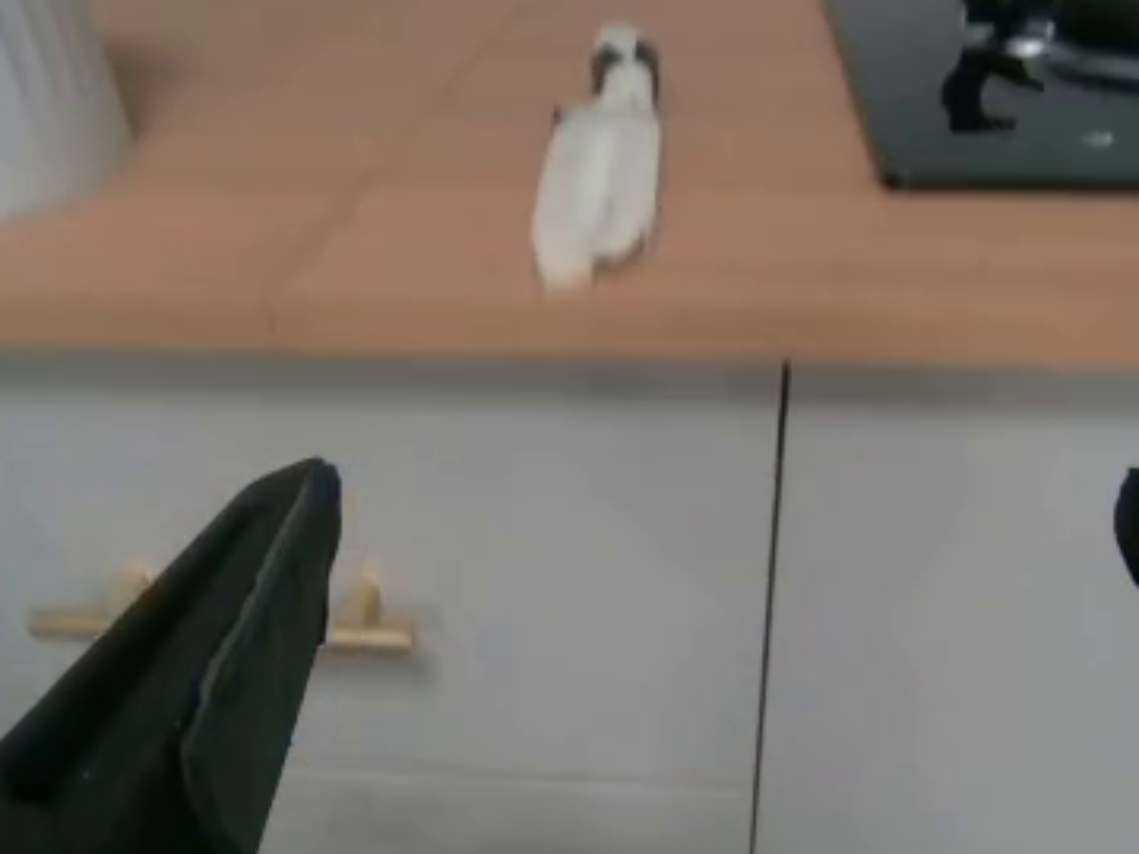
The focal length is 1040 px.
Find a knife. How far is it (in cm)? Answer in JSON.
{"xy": [599, 169], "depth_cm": 32.8}
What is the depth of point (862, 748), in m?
0.463
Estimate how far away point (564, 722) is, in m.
0.458
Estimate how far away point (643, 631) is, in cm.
41.7
